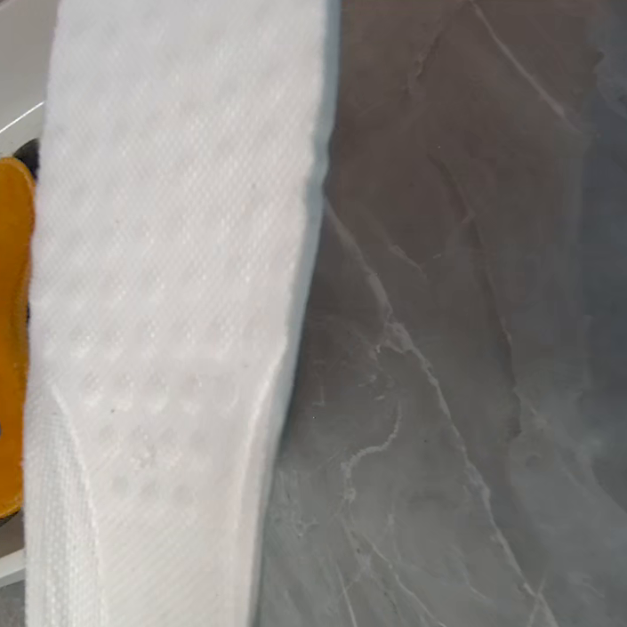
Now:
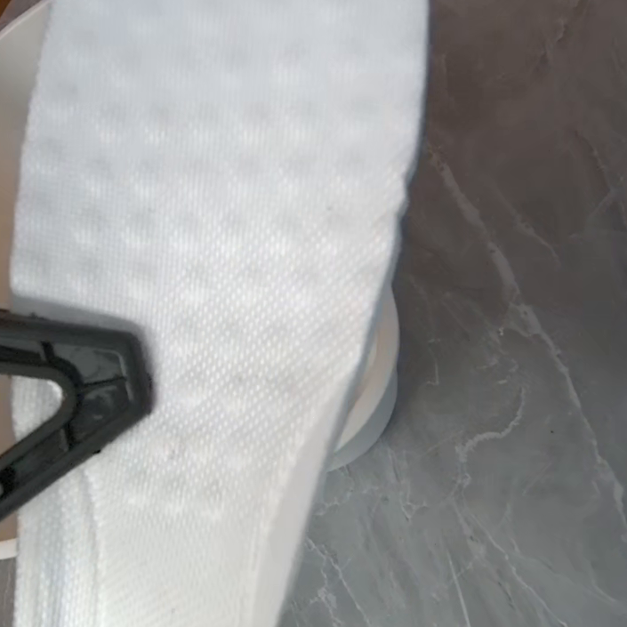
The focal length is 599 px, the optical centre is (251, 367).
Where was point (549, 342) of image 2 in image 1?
[420, 357]
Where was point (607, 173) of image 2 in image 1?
[465, 196]
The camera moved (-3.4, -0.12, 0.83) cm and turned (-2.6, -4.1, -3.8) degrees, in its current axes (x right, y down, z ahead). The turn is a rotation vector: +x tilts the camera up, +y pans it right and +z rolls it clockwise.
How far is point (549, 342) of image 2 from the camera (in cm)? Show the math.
Same point in image 1: (420, 357)
Lens distortion: small
With the camera's turn undone = (420, 357) rotated by (2.6, 4.1, 3.8) degrees = (469, 342)
Disparity in x = 469 − 549 = -80 px
Pixels from centre = 469 − 251 = 218 px
Depth = (focal length × move right − pixels from centre × move ahead) / disparity = (599 × (-3.4) − 218 × 0.83) / (-80) = (-2036.6 − 180.94) / (-80) = -2217.54 / (-80) = 27.7 cm
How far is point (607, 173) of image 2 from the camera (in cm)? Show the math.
Same point in image 1: (465, 196)
Lens distortion: small, but non-square pixels can throw off triangulation
Depth by eye ≈ 28.9 cm
